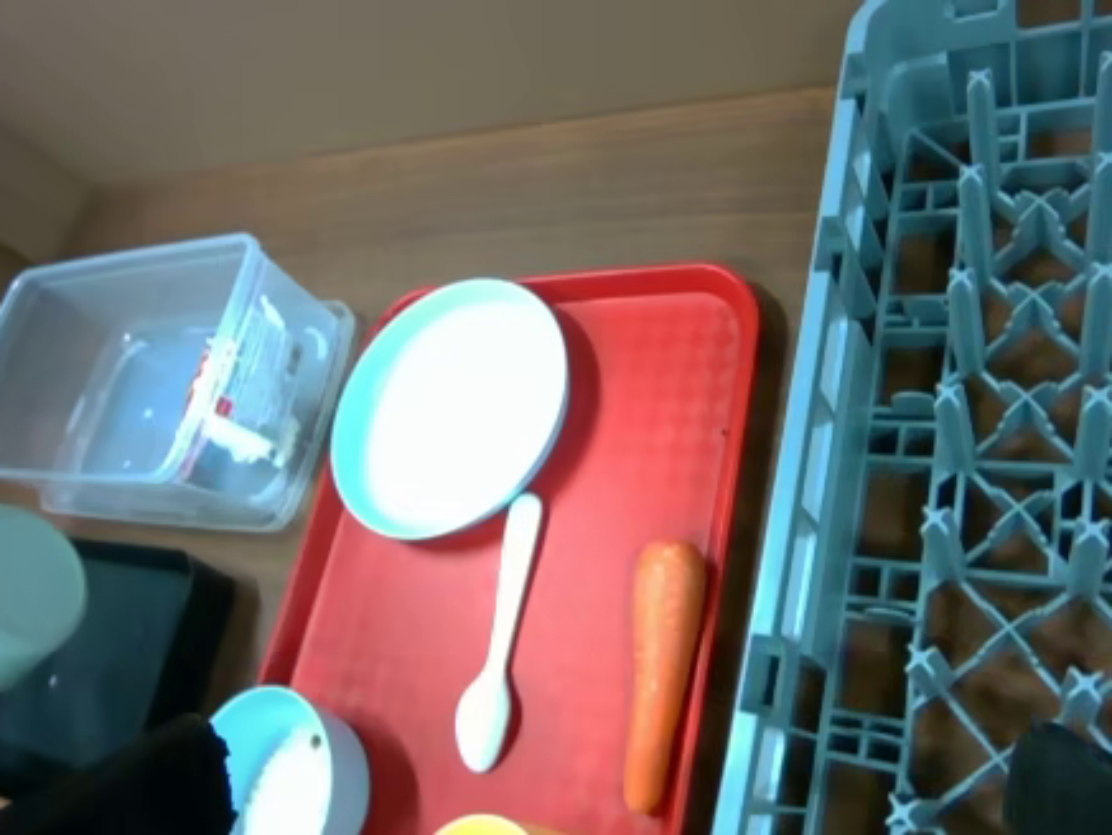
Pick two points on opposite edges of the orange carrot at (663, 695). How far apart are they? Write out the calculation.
True size ≈ 12.3 cm
Edge pixels: (658, 803), (671, 544)
Apparent size = √((671 - 658)² + (803 - 544)²) = 259 px
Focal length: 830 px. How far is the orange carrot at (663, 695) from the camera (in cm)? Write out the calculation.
Depth = focal length × true size / apparent size = 830 × 12.3 / 259 = 39.4 cm
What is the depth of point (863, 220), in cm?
39.9
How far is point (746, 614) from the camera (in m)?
0.416
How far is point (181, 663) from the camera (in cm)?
54.8
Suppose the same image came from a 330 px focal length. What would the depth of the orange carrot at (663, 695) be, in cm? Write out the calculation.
Depth = focal length × true size / apparent size = 330 × 12.3 / 259 = 15.7 cm
